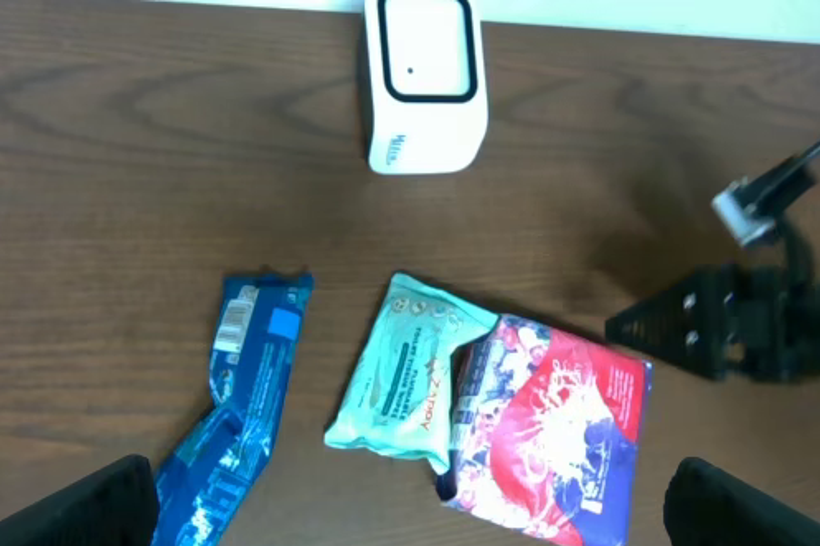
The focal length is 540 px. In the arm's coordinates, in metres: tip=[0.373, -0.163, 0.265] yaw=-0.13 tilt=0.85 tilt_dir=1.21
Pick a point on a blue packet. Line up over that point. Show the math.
Blue packet: pixel (215, 464)
Where the gripper would land: (296, 498)
Error right in the picture ≈ -0.050 m
Error up in the picture ≈ 0.018 m
Picture right, in the arm's axes = (cos(yaw), sin(yaw)) = (cos(-0.13), sin(-0.13)) = (0.992, -0.130)
Picture up, in the arm's axes = (-sin(yaw), cos(yaw)) = (0.130, 0.992)
Move = error right × picture right + error up × picture up = -0.050 × (0.992, -0.130) + 0.018 × (0.130, 0.992) = (-0.047, 0.024) m
New position = tip + move = (0.373, -0.163) + (-0.047, 0.024) = (0.326, -0.139) m
Distance to move = √((-0.047)² + 0.024²) = 0.053 m
Lined up to begin with (within 0.02 m)? 0.053 ≥ 0.02, so no
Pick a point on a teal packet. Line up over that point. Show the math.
Teal packet: pixel (395, 411)
Where the gripper would land: (296, 498)
Error right in the picture ≈ 0.055 m
Error up in the picture ≈ 0.053 m
Picture right, in the arm's axes = (cos(yaw), sin(yaw)) = (cos(-0.13), sin(-0.13)) = (0.992, -0.130)
Picture up, in the arm's axes = (-sin(yaw), cos(yaw)) = (0.130, 0.992)
Move = error right × picture right + error up × picture up = 0.055 × (0.992, -0.130) + 0.053 × (0.130, 0.992) = (0.061, 0.045) m
New position = tip + move = (0.373, -0.163) + (0.061, 0.045) = (0.434, -0.118) m
Distance to move = √(0.061² + 0.045²) = 0.076 m
Lined up to begin with (within 0.02 m)? 0.076 ≥ 0.02, so no
